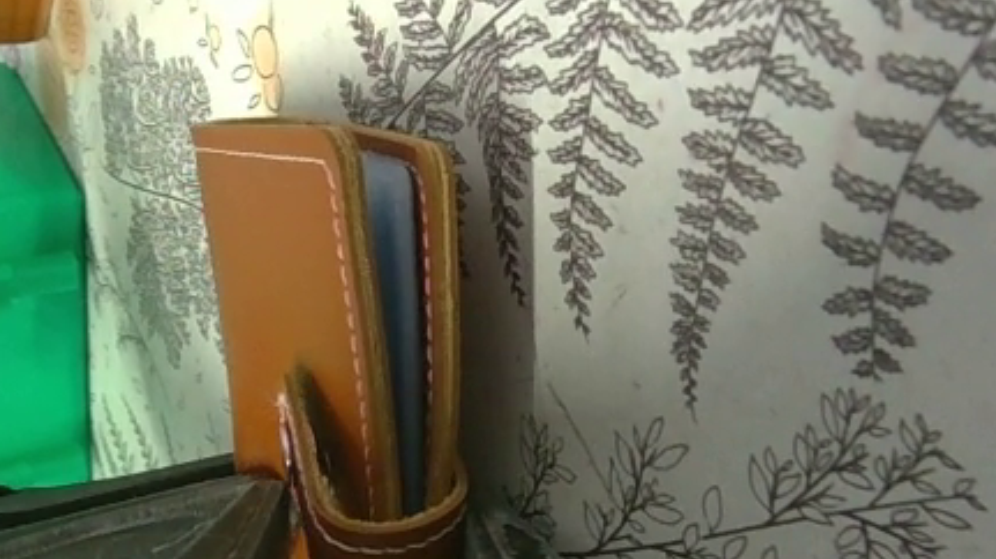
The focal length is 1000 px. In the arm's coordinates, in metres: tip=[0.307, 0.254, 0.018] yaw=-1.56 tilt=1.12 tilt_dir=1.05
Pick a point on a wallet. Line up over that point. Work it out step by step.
Wallet: at (329, 197)
Spot straight below the gripper: (460, 478)
Error right in the picture ≈ 0.000 m
Error up in the picture ≈ 0.046 m
Picture right, in the arm's axes = (cos(yaw), sin(yaw)) = (cos(-1.56), sin(-1.56)) = (0.011, -1.000)
Picture up, in the arm's axes = (-sin(yaw), cos(yaw)) = (1.000, 0.011)
Move = error right * picture right + error up * picture up = 0.000 * (0.011, -1.000) + 0.046 * (1.000, 0.011) = (0.046, 0.001) m
New position = tip + move = (0.307, 0.254) + (0.046, 0.001) = (0.353, 0.255) m
Length of the move = sqrt(0.046^2 + 0.001^2) = 0.046 m
Lined up already (within 0.02 m)? 0.046 >= 0.02, so no
